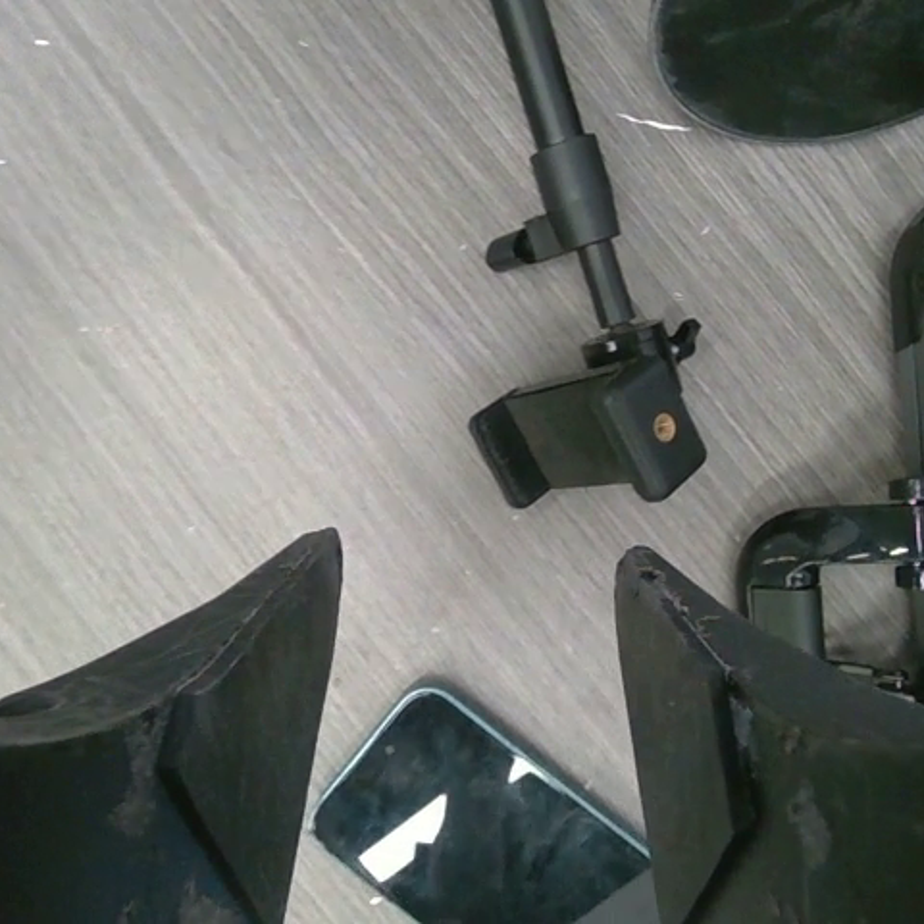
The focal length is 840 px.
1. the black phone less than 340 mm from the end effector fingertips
Yes.
